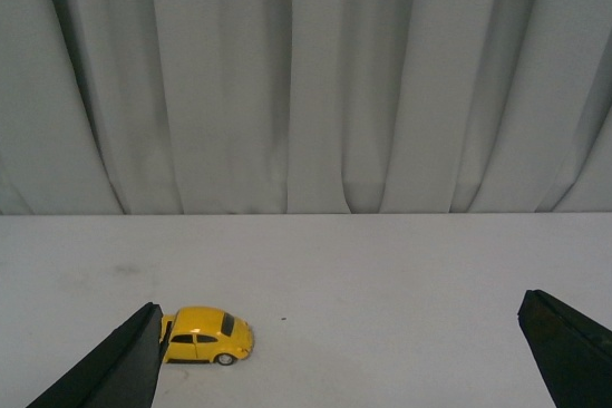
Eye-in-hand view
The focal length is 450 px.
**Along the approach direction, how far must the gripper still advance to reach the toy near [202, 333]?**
Roughly 18.8 cm.

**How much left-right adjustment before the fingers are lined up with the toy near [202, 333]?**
7.9 cm left.

